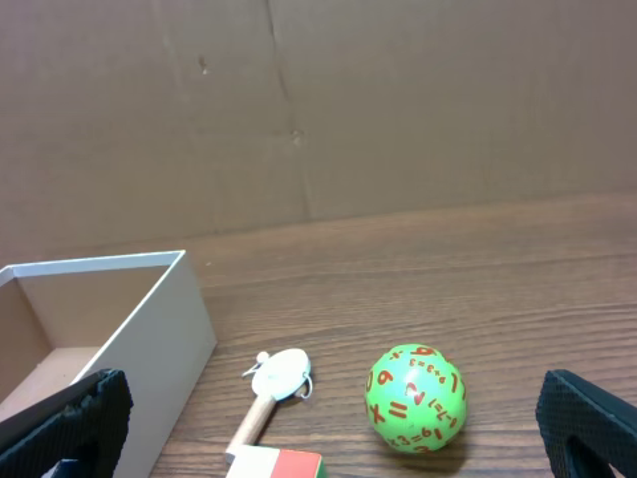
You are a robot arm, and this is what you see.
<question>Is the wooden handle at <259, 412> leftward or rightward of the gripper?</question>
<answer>left</answer>
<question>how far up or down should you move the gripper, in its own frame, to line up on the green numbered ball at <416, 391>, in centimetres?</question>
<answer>down: 11.7</answer>
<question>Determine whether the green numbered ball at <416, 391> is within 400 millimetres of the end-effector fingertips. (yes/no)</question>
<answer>Yes.</answer>
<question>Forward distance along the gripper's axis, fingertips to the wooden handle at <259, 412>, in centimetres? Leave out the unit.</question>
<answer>16.3</answer>
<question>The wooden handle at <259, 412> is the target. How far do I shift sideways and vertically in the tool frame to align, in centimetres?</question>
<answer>left: 5.2 / down: 17.8</answer>
